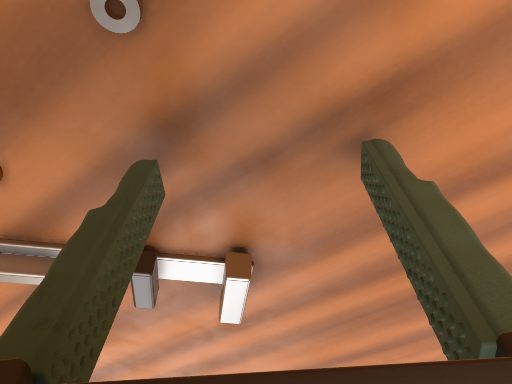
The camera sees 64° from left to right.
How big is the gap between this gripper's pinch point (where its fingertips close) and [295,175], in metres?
0.03

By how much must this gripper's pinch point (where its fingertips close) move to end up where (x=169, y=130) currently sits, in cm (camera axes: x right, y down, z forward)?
(-3.8, -1.6, 0.5)

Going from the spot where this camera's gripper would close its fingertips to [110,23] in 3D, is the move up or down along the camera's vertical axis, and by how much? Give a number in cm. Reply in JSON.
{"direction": "up", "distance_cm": 4.7}

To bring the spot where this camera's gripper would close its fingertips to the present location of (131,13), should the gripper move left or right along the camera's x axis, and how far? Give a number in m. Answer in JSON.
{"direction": "left", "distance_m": 0.043}

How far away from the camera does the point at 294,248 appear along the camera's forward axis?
229 mm

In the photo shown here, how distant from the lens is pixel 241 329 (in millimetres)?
296

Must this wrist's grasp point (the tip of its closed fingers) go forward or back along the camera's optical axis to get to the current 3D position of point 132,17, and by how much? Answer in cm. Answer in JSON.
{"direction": "back", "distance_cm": 3.2}

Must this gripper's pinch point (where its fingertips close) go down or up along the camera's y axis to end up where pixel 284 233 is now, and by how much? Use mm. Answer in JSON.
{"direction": "down", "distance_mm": 32}

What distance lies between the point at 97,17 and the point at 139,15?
0.01 meters

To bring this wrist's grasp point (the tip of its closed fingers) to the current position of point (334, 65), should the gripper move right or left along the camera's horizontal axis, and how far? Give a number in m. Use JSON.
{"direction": "right", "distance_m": 0.027}

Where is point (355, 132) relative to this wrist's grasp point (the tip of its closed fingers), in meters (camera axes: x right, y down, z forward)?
(0.040, -0.015, 0.005)

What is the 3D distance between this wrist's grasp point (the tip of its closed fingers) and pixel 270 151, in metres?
0.02

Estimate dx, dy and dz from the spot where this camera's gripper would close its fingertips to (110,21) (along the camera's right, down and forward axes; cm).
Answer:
(-5.0, -4.7, -3.1)

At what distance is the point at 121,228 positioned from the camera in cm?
12.3

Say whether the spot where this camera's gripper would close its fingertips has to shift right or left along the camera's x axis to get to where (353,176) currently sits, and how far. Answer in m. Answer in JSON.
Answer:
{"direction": "right", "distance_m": 0.043}

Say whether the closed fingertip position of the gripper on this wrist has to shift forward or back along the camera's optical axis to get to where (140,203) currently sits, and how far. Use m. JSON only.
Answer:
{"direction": "back", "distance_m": 0.028}

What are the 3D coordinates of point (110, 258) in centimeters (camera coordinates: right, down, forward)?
(-3.9, 1.8, 11.2)

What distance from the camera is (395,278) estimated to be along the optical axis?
24.8 cm

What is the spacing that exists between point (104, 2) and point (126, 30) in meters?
0.01
